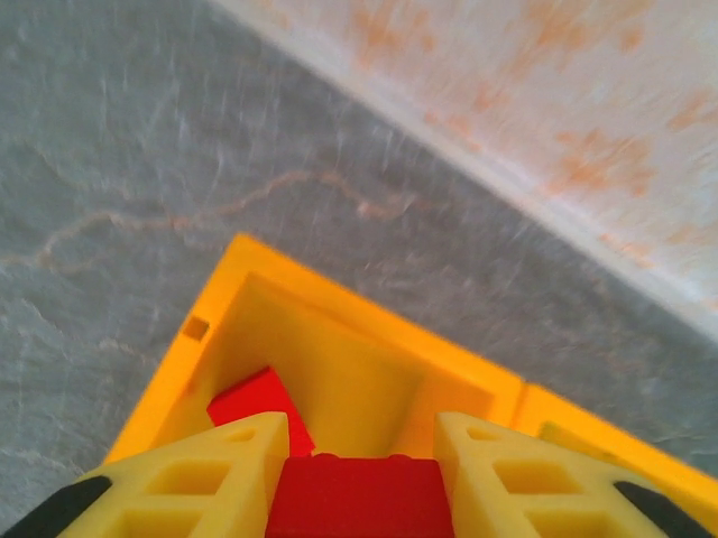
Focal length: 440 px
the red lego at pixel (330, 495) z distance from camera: 0.08 metres
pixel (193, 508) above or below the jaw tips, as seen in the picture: below
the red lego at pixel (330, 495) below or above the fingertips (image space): below
